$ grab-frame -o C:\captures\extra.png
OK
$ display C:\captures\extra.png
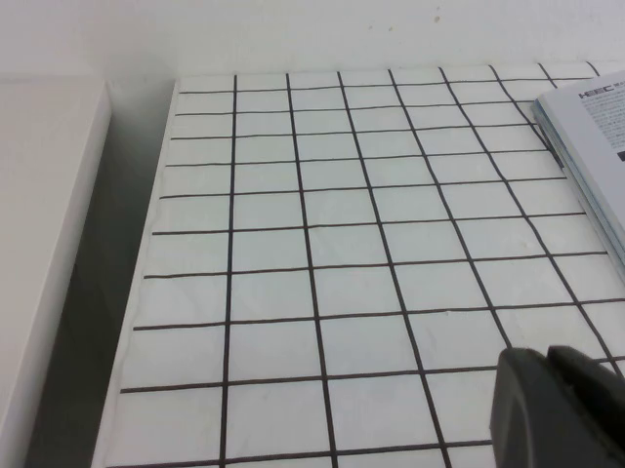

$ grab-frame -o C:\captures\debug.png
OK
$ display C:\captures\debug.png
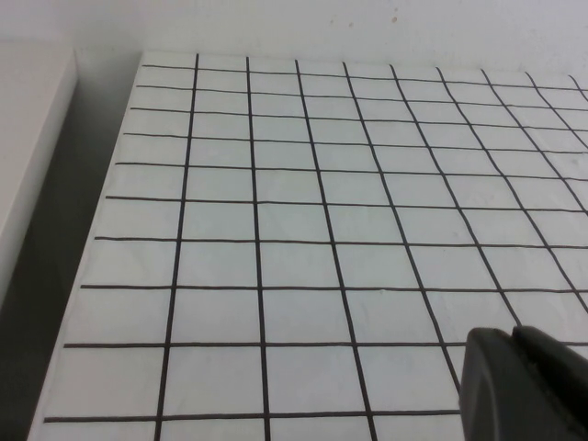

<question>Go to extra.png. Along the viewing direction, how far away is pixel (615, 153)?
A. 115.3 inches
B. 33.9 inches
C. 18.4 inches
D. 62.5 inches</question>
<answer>C</answer>
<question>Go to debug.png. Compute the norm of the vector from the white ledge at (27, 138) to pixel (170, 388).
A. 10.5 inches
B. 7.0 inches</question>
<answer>A</answer>
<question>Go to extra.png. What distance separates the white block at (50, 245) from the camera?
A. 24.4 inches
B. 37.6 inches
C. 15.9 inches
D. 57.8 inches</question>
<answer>C</answer>
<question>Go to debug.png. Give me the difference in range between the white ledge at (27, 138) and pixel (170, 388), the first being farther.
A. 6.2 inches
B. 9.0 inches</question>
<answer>A</answer>
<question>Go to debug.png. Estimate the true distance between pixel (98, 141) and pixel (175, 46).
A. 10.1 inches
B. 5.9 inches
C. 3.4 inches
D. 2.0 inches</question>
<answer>B</answer>
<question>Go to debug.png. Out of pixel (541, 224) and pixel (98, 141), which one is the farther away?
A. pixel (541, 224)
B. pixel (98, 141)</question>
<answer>B</answer>
